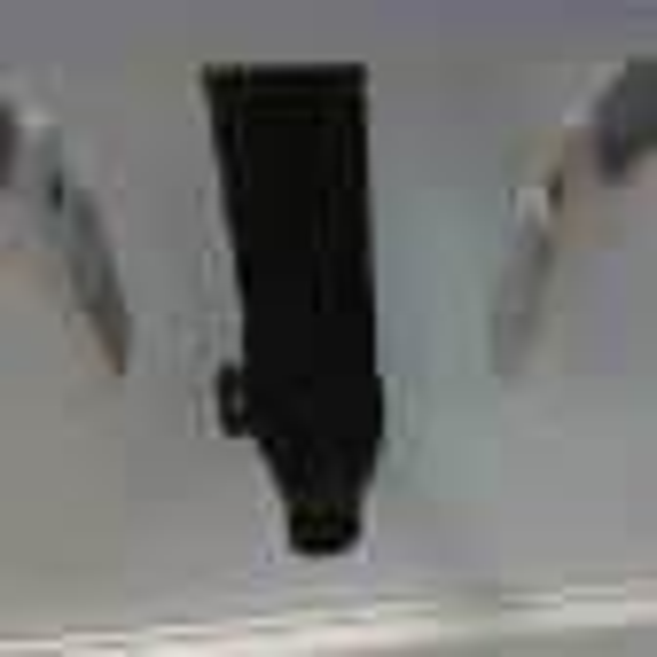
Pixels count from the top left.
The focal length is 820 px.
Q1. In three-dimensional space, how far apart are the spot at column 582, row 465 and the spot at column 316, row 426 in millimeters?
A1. 137 mm.

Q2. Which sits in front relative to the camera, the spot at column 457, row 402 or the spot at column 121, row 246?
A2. The spot at column 121, row 246.

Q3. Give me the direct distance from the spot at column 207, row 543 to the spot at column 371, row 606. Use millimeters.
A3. 65 mm.

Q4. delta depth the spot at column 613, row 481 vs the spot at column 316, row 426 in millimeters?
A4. 108 mm.

